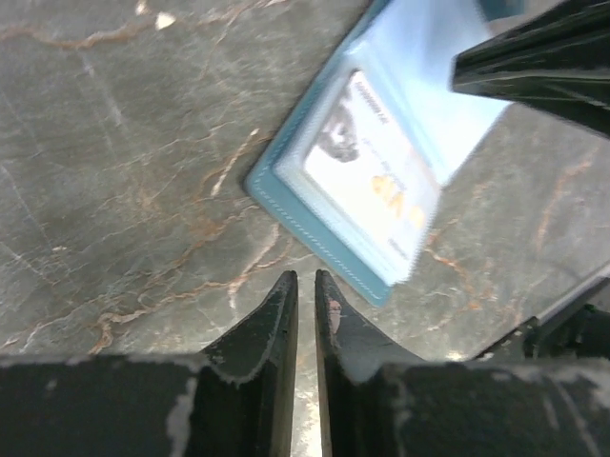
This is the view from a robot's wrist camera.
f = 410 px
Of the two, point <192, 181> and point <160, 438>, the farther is point <192, 181>.
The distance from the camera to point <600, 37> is 5 in.
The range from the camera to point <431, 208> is 9 in.
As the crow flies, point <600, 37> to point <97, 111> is 6 in.
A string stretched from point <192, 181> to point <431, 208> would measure 5 in.
